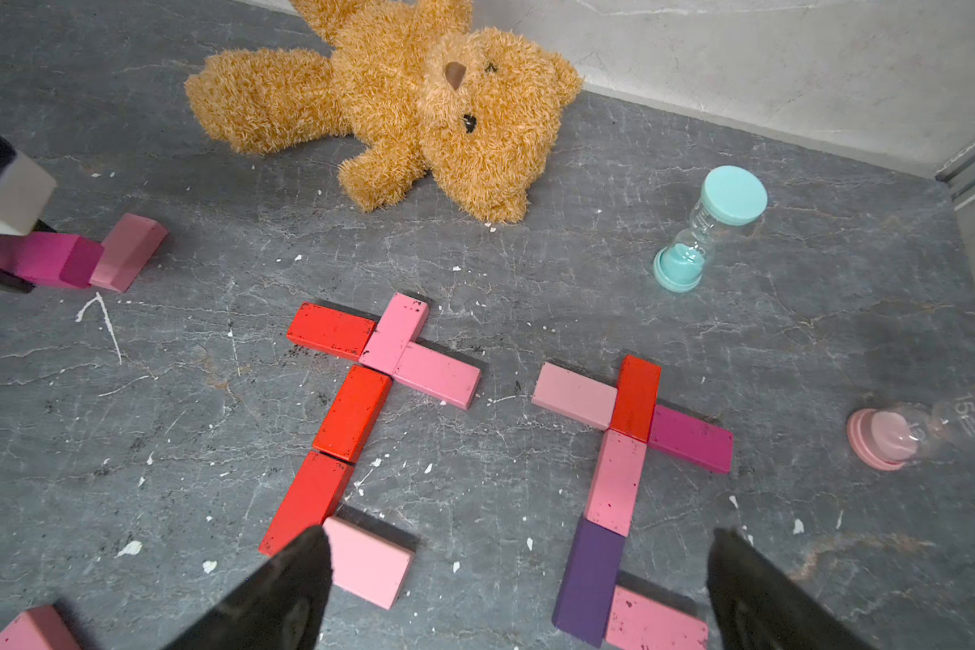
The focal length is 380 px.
Prompt: Left/right offset of the light pink block at (569, 394) with respect to the end effector, in millimetres? A rough figure will do. Write numbers in words.
Response: Right: thirty-one millimetres

Prompt: Is the gripper more to the left than the purple block at (584, 602) is? Answer yes or no.
Response: Yes

Prompt: After going 400 millimetres forward, am I still short of the light pink block at (569, 394)? Answer yes or no.
Response: No

Prompt: For the purple block at (584, 602), give the up-or-down offset from the gripper's boresight in the wrist image. [millimetres] A rough figure will do. Write numbers in words.
Response: Down: one hundred sixty millimetres

Prompt: Along the gripper's pointing direction, would the purple block at (584, 602) lie beyond a 190 millimetres advance? Answer yes or no.
Response: No

